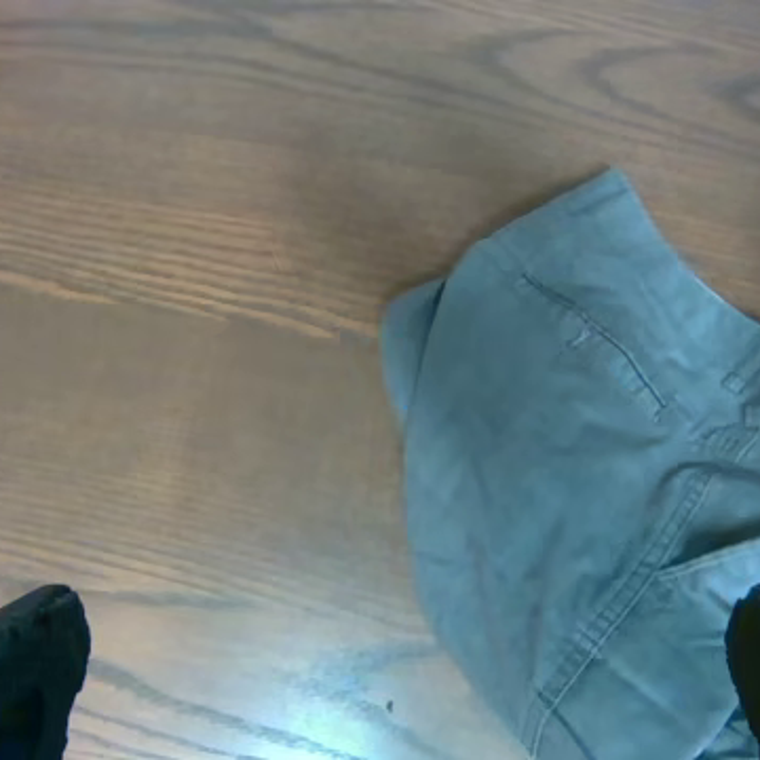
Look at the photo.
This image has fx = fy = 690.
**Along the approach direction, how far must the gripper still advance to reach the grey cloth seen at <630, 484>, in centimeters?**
Around 27.5 centimeters

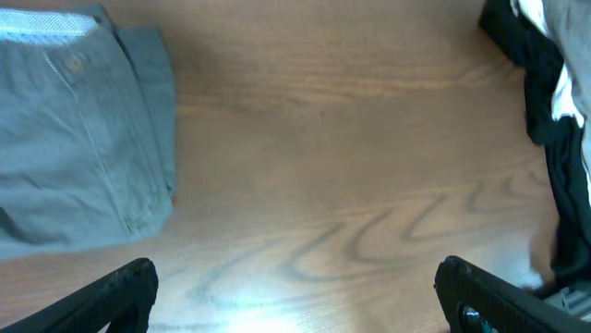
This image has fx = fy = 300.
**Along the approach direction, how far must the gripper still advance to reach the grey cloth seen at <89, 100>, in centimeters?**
Around 23.8 centimeters

